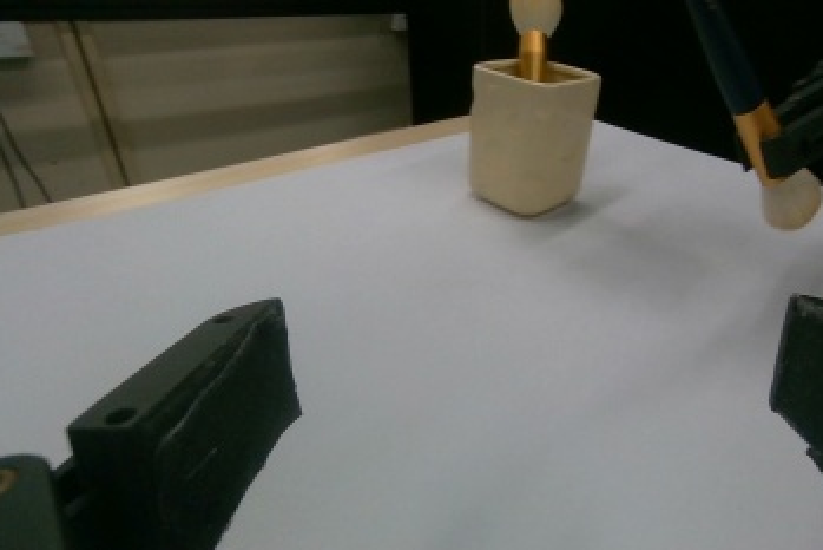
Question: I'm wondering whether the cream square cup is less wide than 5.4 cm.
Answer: no

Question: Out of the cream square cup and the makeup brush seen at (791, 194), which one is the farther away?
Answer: the cream square cup

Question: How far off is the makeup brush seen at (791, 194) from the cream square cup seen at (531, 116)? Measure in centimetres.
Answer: roughly 18.2 cm

